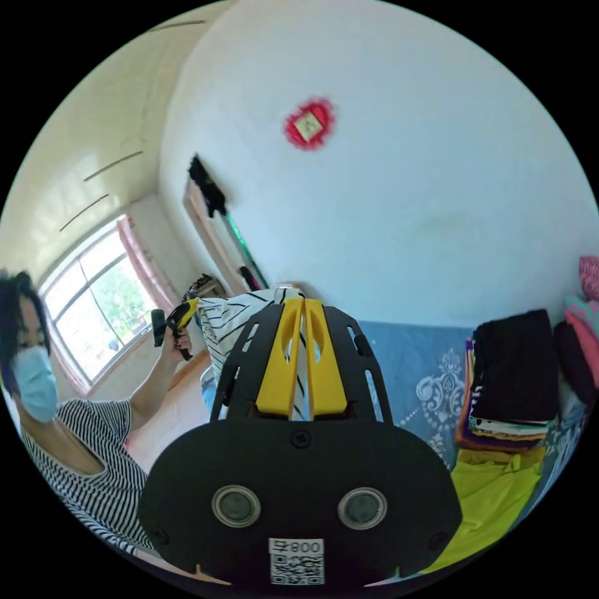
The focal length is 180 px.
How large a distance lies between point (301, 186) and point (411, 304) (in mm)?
1068

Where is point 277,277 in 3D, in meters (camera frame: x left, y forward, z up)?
(0.262, 1.819, 0.295)

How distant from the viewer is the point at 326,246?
3.953 ft

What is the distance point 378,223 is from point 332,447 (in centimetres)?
106.0

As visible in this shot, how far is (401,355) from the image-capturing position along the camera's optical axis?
3.123ft

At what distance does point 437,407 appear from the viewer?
1.937 ft

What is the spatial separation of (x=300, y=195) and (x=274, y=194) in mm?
249

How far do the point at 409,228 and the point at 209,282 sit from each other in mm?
3443

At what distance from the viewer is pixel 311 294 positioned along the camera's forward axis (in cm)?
160.7

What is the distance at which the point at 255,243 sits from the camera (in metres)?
1.73

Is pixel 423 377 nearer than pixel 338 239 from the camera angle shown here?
Yes

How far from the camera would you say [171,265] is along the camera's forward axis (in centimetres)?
345.4

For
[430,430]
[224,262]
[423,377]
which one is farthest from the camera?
[224,262]

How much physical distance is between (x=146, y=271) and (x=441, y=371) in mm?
5208

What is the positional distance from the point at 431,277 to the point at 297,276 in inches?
43.47

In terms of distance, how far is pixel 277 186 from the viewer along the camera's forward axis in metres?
1.11

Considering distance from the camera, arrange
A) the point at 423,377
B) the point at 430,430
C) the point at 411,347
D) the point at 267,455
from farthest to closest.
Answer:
the point at 411,347, the point at 423,377, the point at 430,430, the point at 267,455

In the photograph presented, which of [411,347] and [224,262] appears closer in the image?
[411,347]

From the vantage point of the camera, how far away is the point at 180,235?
3371 mm

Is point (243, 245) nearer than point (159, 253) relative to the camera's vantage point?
Yes

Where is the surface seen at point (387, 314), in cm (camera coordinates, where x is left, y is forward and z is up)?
(-62.2, 120.3, -6.3)

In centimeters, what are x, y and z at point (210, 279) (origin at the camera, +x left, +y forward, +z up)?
(189.7, 330.8, 53.9)

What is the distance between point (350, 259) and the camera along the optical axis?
1.14 meters
